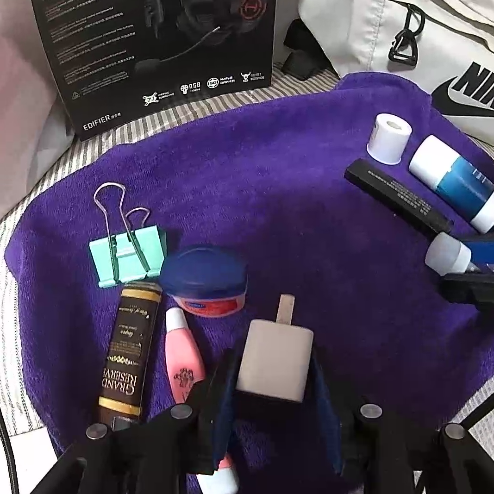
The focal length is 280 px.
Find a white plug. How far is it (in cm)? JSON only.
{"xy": [275, 359], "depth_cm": 10.3}
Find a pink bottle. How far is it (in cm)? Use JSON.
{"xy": [185, 368], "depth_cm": 11.4}
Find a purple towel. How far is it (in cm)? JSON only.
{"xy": [252, 180], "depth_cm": 17.7}
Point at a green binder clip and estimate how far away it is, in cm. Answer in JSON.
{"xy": [126, 257], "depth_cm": 13.4}
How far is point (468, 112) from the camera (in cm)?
20.7
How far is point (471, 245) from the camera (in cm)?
14.1
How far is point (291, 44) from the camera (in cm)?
27.2
